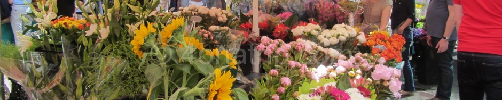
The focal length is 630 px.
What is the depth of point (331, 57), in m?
4.121
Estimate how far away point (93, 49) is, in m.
3.282
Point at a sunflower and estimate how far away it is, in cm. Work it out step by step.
Pixel: (141, 38)
Opposite edges: (134, 53), (148, 23)
Size in pixels = sqrt((148 - 134)^2 + (53 - 23)^2) = 33 px
Real size ≈ 16.8 cm
Distance = focal length * real size / size in pixels = 630 * 16.8 / 33 = 320.7 cm
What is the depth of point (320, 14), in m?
5.245
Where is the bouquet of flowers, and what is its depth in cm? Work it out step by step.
Pixel: (387, 44)
Opposite edges: (367, 37), (400, 51)
Size in pixels = sqrt((400 - 367)^2 + (51 - 37)^2) = 36 px
Real size ≈ 26.8 cm
Distance = focal length * real size / size in pixels = 630 * 26.8 / 36 = 469.0 cm
